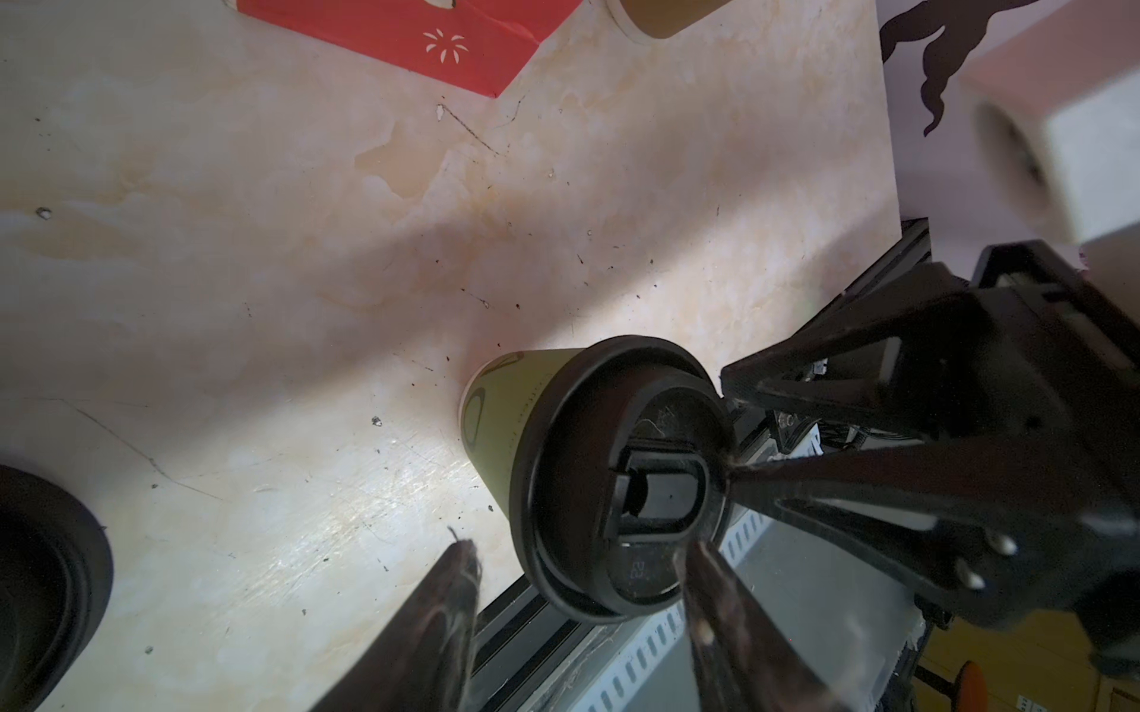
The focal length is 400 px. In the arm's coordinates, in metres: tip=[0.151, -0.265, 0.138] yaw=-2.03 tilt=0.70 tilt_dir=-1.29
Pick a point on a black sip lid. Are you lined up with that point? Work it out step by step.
Black sip lid: pixel (616, 487)
Going straight down, the gripper lands at: (532, 532)
Offset right in the image ≈ 0.015 m
Offset up in the image ≈ 0.014 m
Image right, in the arm's axes = (cos(yaw), sin(yaw)) = (cos(-2.03), sin(-2.03)) = (-0.443, -0.896)
Image up, in the arm's axes = (-sin(yaw), cos(yaw)) = (0.896, -0.443)
Move = offset right × image right + offset up × image up = 0.015 × (-0.443, -0.896) + 0.014 × (0.896, -0.443) = (0.006, -0.020) m
Goal = tip + move = (0.151, -0.265) + (0.006, -0.020) = (0.157, -0.285) m
Distance to move = √(0.006² + (-0.020)²) = 0.021 m
Lined up (within 0.02 m)? 0.021 ≥ 0.02, so no
